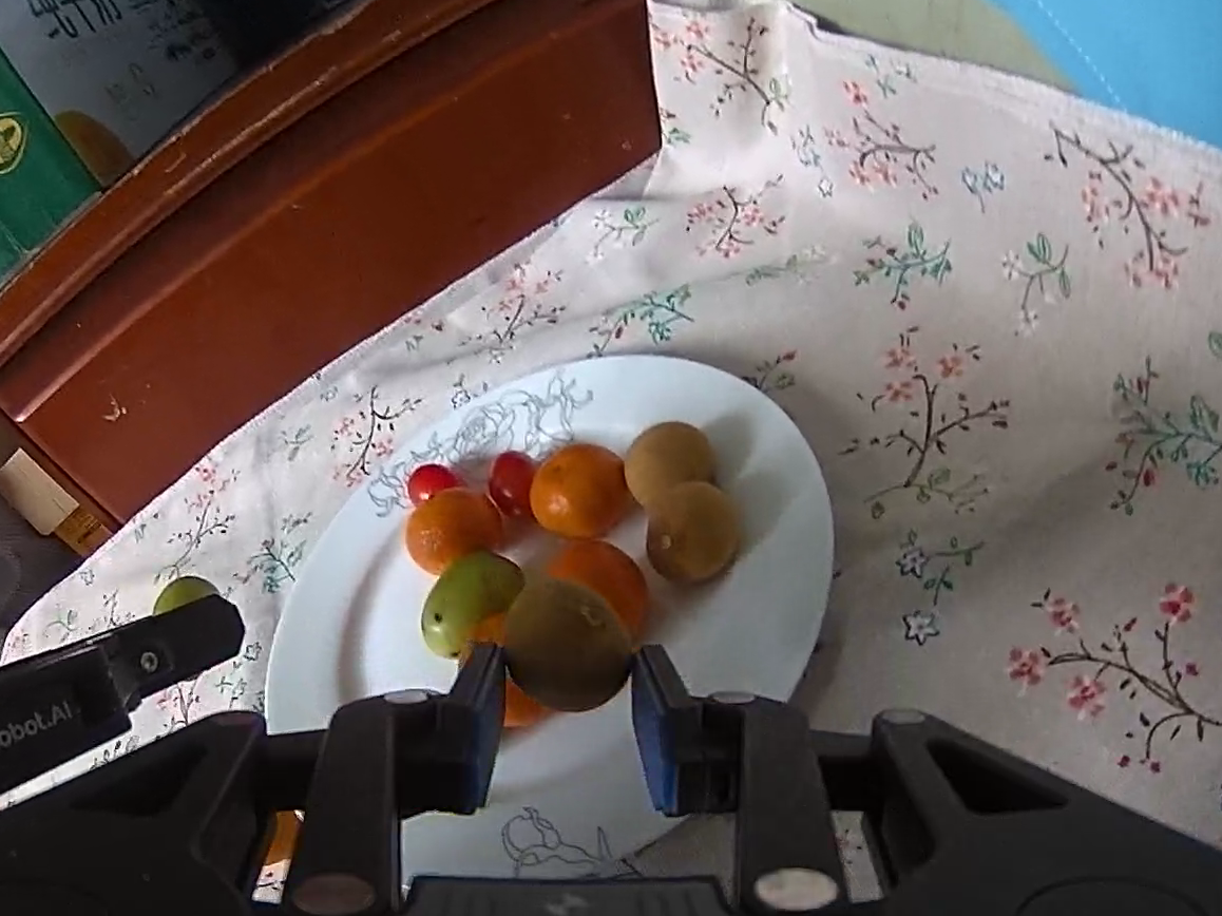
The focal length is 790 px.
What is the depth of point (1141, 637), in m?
0.155
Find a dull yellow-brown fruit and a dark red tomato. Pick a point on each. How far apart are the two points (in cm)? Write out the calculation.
Dull yellow-brown fruit: at (693, 518), depth: about 21.9 cm
Dark red tomato: at (512, 471), depth: about 27.8 cm
Offset across the image: about 5.6 cm
Depth offset = 27.8 - 21.9 = 5.9 cm
Distance = sqrt(offset across the image^2 + depth offset^2) = sqrt(5.6^2 + 5.9^2) = 8.1 cm
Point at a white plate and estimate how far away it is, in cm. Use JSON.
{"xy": [571, 804], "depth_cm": 19.4}
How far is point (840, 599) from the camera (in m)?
0.206
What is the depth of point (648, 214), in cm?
37.0
